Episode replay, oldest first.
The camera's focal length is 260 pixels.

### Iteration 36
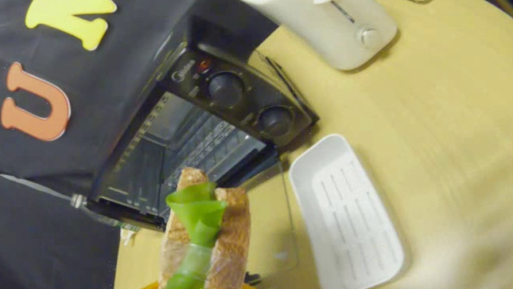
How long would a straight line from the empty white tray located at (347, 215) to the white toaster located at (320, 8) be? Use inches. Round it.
10 inches
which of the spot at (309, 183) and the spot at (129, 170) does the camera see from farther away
The spot at (129, 170)

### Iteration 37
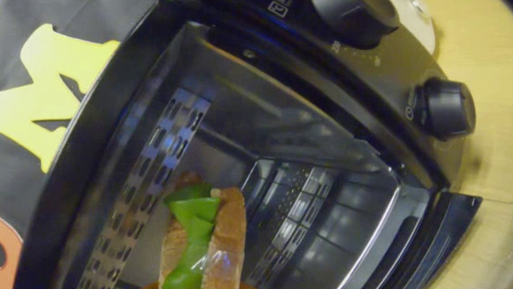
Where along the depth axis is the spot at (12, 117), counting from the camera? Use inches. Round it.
15 inches

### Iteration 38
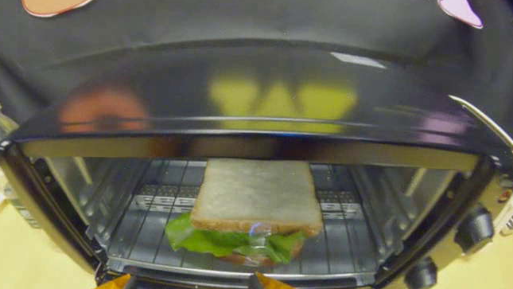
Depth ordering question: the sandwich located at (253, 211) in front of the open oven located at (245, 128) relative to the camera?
No
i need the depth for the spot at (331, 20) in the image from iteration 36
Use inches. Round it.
10 inches

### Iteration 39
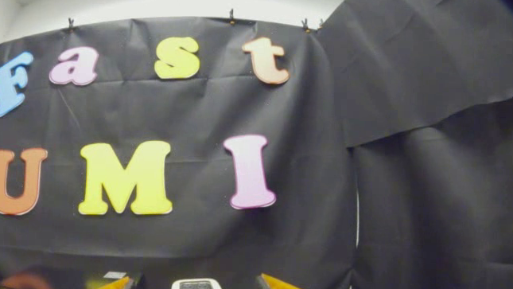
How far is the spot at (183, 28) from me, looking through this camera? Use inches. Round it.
42 inches
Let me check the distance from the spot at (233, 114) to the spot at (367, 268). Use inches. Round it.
33 inches
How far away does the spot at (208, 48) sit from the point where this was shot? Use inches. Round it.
43 inches
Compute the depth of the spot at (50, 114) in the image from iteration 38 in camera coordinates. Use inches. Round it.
5 inches
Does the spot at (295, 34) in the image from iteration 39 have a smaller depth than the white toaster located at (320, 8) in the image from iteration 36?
No
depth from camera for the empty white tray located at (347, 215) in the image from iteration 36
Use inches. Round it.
9 inches
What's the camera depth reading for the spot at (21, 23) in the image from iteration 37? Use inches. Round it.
15 inches
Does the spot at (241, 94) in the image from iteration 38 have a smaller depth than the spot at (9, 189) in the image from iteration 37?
Yes
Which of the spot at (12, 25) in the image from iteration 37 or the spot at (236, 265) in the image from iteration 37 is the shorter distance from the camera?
The spot at (236, 265) in the image from iteration 37
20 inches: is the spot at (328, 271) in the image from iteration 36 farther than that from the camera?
No
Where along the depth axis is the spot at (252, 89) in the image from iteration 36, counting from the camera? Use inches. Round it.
10 inches
